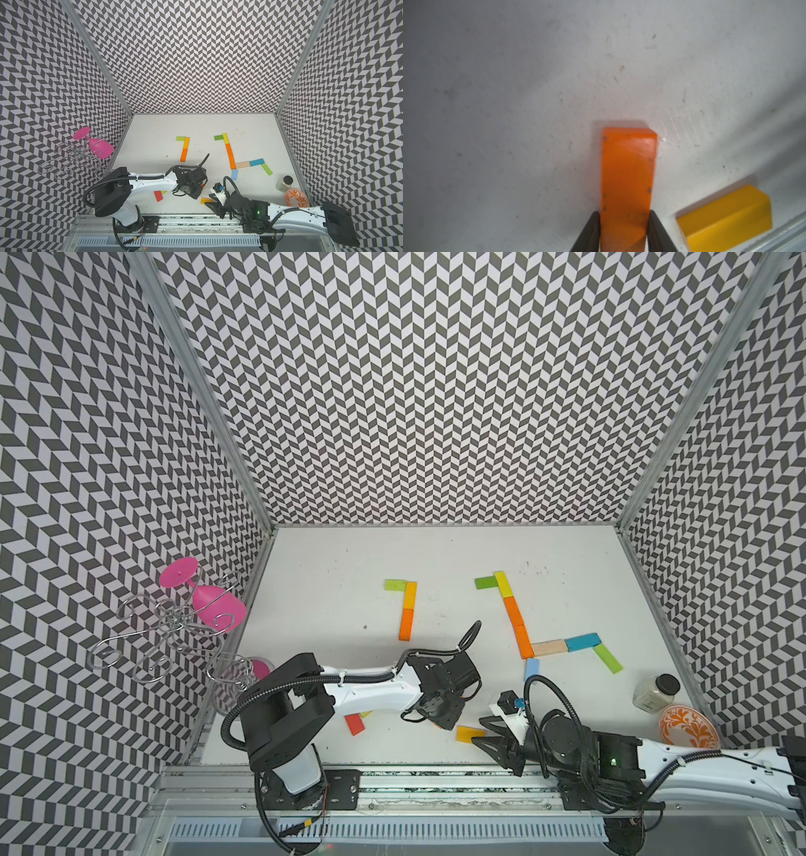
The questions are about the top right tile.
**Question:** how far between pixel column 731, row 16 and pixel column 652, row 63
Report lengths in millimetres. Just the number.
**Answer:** 43

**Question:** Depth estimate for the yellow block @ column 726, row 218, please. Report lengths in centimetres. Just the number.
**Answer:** 8.9

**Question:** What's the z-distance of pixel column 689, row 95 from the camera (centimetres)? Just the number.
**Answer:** 7.7

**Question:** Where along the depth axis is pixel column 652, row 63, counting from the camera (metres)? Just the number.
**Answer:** 0.071

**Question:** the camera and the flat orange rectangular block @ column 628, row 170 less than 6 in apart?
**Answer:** Yes.

